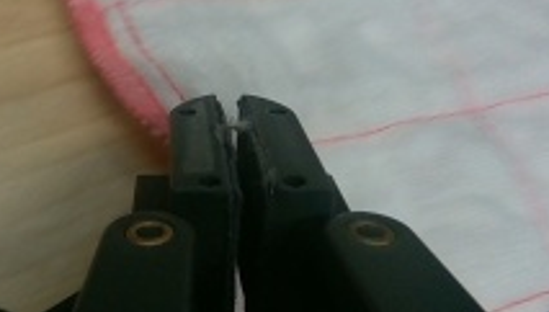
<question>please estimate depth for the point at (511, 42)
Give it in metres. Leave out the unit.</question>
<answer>0.177</answer>
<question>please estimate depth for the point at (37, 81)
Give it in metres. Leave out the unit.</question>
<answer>0.114</answer>
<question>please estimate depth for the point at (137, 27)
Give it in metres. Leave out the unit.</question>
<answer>0.119</answer>
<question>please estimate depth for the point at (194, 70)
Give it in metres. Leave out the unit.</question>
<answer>0.116</answer>
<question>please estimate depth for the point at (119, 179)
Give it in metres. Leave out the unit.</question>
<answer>0.112</answer>
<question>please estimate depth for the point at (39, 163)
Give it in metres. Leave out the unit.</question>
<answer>0.107</answer>
